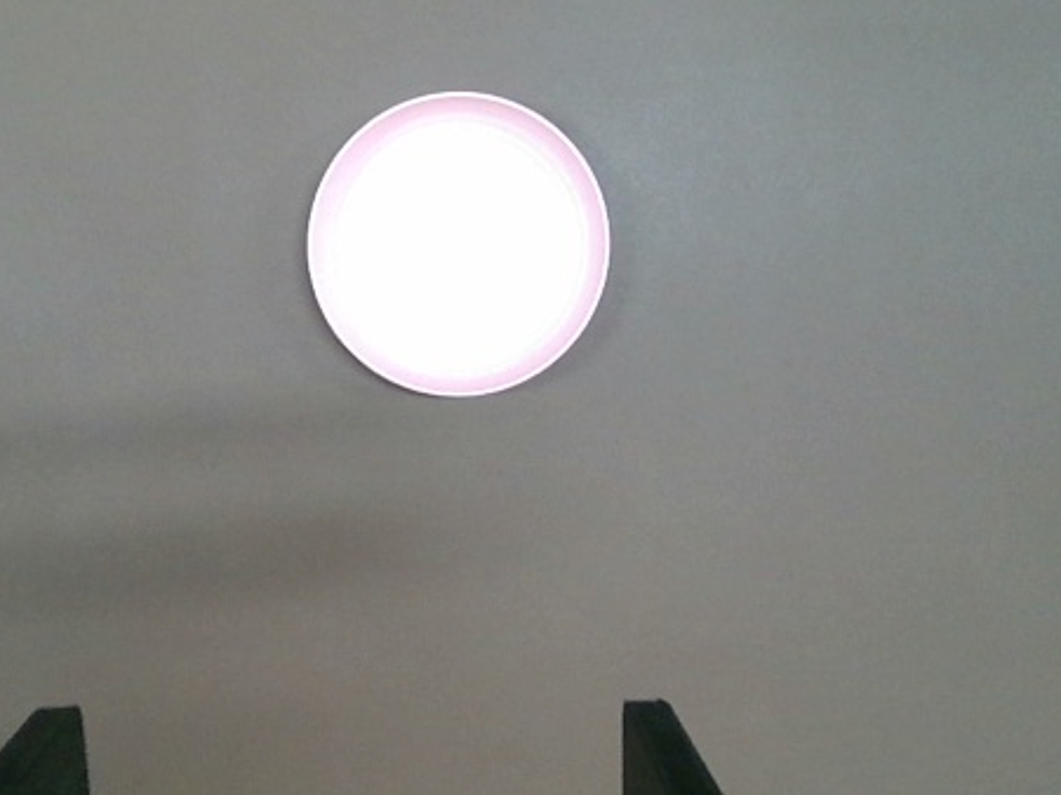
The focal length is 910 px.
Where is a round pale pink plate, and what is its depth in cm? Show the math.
Pixel: (457, 243)
Edges: (458, 92), (458, 396)
Size in the image = 396 − 92 = 304 px
Real size ≈ 19.5 cm
Distance = focal length × real size ÷ size in the image = 910 × 19.5 ÷ 304 = 58.4 cm
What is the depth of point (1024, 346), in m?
0.608
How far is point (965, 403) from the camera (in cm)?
61.3
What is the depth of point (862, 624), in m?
0.633
